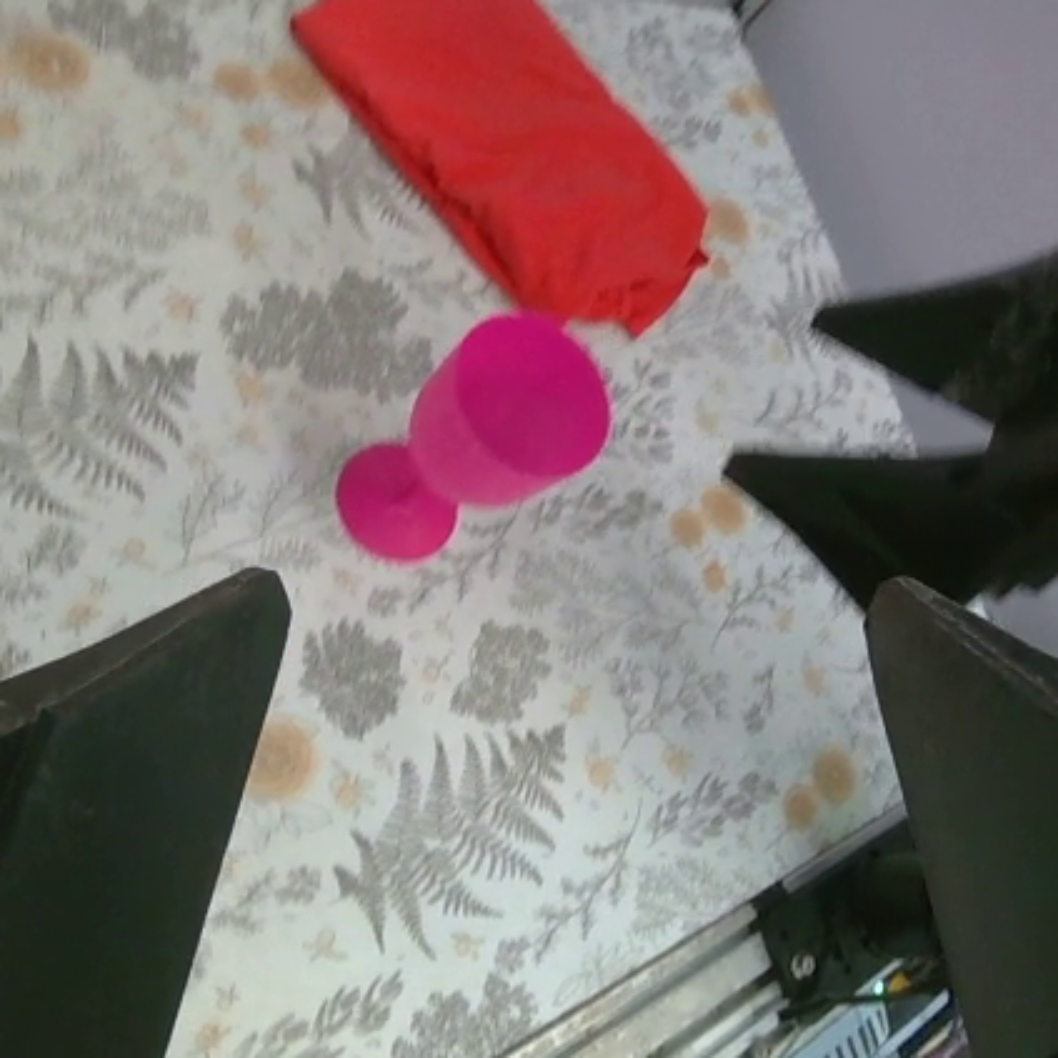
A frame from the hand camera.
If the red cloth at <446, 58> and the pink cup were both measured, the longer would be the red cloth.
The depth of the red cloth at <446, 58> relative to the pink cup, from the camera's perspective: farther.
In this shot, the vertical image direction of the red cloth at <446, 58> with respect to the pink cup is up.
